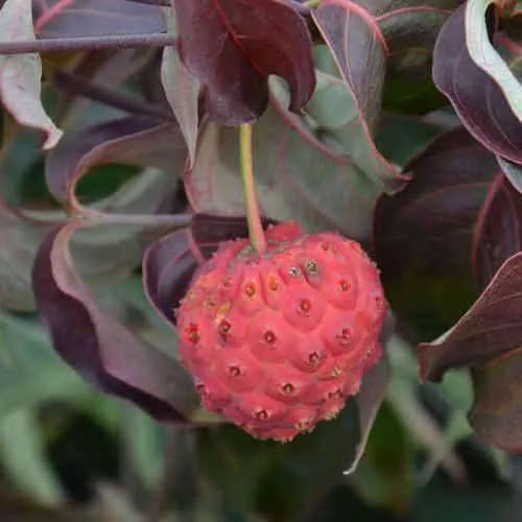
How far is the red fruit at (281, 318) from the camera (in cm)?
24.6
